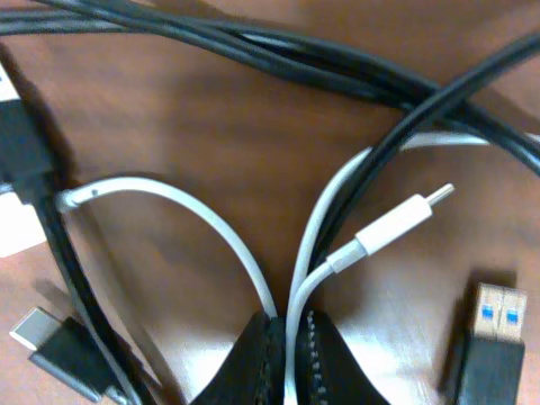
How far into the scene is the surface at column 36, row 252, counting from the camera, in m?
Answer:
0.099 meters
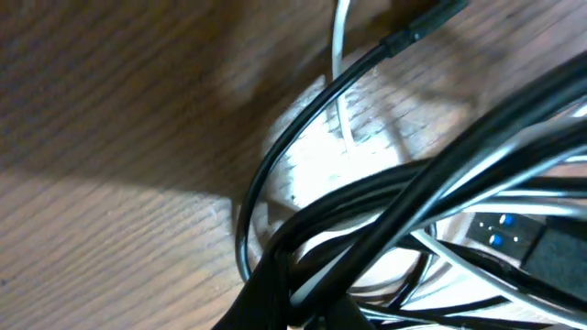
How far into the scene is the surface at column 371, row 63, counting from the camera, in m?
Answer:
0.093 meters
